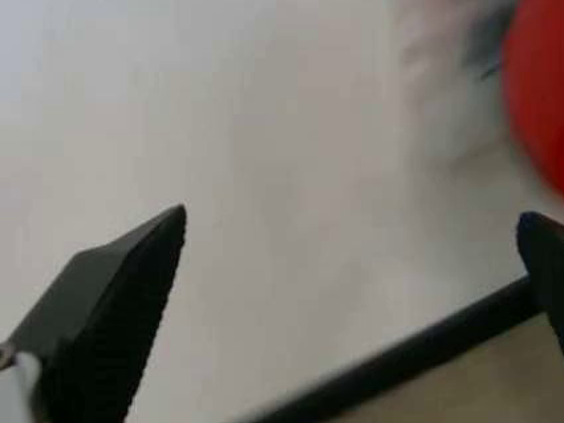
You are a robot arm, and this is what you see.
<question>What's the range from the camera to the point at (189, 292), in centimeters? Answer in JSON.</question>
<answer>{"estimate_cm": 46.8}</answer>
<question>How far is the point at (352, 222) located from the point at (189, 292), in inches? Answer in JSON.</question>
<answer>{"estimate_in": 7.3}</answer>
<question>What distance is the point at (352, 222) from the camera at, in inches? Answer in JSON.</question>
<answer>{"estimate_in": 18.4}</answer>
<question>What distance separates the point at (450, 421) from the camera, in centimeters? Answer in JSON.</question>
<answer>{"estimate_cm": 48.2}</answer>
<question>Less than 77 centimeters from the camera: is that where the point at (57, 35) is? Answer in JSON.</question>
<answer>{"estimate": true}</answer>
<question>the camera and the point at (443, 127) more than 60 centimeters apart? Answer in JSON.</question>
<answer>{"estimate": false}</answer>
